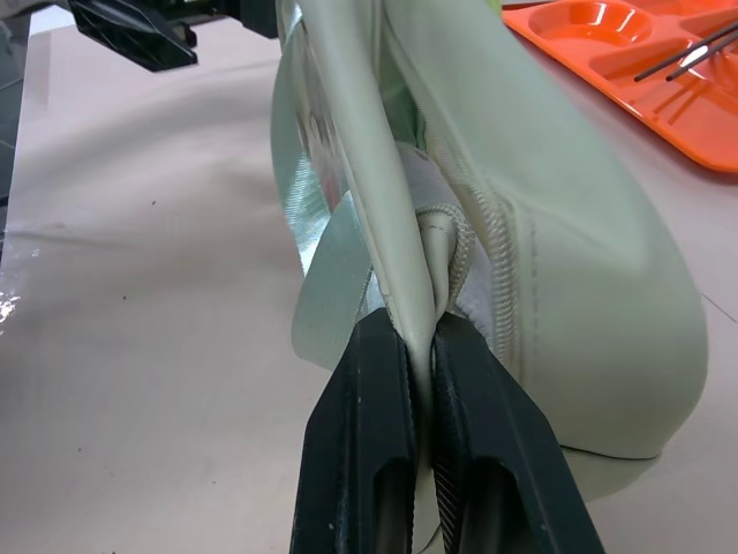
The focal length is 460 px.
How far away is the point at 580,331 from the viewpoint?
0.336 ft

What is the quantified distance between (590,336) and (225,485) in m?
0.171

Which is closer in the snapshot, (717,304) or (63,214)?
(717,304)

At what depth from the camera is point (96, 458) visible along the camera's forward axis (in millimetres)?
217

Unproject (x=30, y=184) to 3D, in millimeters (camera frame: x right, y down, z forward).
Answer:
(-275, -76, 372)

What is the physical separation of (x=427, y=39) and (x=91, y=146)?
382 mm

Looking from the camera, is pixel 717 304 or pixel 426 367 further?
pixel 717 304

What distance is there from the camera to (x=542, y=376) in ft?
0.324

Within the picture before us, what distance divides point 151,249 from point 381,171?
265 mm

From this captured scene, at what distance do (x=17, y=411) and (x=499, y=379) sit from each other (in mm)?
269

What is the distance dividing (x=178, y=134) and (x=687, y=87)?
0.447 metres

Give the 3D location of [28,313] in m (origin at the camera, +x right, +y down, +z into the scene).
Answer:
(-0.209, 0.023, 0.280)

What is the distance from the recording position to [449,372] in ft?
0.228

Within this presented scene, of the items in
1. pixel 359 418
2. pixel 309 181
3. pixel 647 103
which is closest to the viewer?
pixel 359 418

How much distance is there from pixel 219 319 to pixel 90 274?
106 millimetres

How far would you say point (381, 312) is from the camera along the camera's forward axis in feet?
0.277

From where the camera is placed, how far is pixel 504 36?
12.7 cm

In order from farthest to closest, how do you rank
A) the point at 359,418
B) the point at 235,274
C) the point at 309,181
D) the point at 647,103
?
the point at 647,103 → the point at 235,274 → the point at 309,181 → the point at 359,418

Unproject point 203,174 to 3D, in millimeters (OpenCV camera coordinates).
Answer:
(-126, -80, 358)

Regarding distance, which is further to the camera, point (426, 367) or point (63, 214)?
point (63, 214)

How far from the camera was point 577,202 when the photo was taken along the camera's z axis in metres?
0.104

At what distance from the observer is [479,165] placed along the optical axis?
4.30 inches

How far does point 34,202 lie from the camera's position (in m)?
0.355
